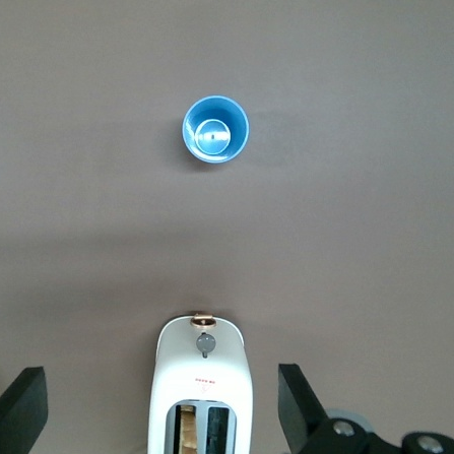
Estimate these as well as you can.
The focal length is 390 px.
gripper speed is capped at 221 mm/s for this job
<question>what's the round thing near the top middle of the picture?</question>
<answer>a blue cup</answer>
<question>is the gripper right of the white toaster located at <201, 400>
(yes/no)</question>
<answer>no</answer>
<question>Suppose you drive the end effector forward by 10 cm. Would you still come up short of the white toaster located at <201, 400>? (yes/no)</question>
<answer>yes</answer>
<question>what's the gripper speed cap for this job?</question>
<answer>the gripper speed is capped at 221 mm/s.</answer>
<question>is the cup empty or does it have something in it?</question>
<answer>the cup looks empty.</answer>
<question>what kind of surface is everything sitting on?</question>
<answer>a plain grey-brown surface</answer>
<question>Going by the picture from the wrist, should the gripper shift up or shift down to point at the white toaster located at <201, 400>?</question>
<answer>down</answer>
